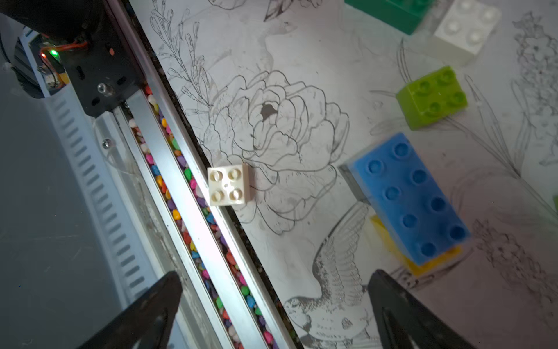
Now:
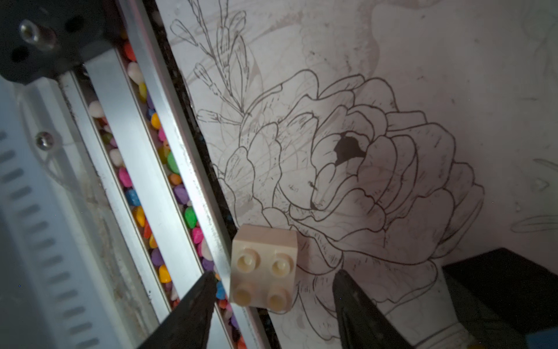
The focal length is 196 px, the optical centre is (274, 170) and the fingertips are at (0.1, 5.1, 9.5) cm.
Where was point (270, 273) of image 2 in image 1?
[228, 180]
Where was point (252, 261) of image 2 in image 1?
[218, 176]
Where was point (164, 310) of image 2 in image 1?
[178, 239]
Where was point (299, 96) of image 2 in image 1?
[237, 89]
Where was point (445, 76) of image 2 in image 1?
[309, 61]
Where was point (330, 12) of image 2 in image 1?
[245, 45]
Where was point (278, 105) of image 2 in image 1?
[226, 97]
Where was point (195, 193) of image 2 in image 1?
[188, 157]
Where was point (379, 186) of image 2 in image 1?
[289, 127]
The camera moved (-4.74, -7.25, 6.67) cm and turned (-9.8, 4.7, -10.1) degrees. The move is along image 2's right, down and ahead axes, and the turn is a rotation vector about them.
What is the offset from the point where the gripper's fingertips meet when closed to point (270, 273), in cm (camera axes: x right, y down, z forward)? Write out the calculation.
Match in image 1: (228, 180)
Lens distortion: small
Without the rotation = (228, 180) rotated by (9.8, -4.7, 10.1) degrees = (212, 136)
Disparity in y = 136 - 273 = -137 px
Pixels from centre = 136 - 170 = -34 px
Depth = (focal length * move down - pixels from centre * move ahead) / disparity = (196 * (-7.25) - (-34) * 6.67) / (-137) = (-1421 - (-226.78)) / (-137) = -1194.22 / (-137) = 8.7 cm
Right of the camera: about -0.1 cm
Down from the camera: about 4.2 cm
Offset = (right, down, depth) - fingertips = (-0.1, 4.2, 8.7) - (0.1, 5.1, 9.5) = (-0.2, -0.9, -0.8) cm
If I closed now, would that point be between the fingertips? maybe
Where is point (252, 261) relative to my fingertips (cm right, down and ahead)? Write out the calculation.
Match in image 1: (218, 176)
Lens distortion: small
Without the rotation = (218, 176) rotated by (9.8, -4.7, 10.1) degrees = (202, 130)
Disparity in y = 130 - 261 = -131 px
Pixels from centre = 130 - 170 = -40 px
Depth = (focal length * move down - pixels from centre * move ahead) / disparity = (196 * (-7.25) - (-40) * 6.67) / (-131) = (-1421 - (-266.8)) / (-131) = -1154.2 / (-131) = 8.8 cm
Right of the camera: about -1.0 cm
Down from the camera: about 3.8 cm
Offset = (right, down, depth) - fingertips = (-1.0, 3.8, 8.8) - (0.1, 5.1, 9.5) = (-1.1, -1.3, -0.7) cm
If I closed now, would that point be between the fingertips? maybe
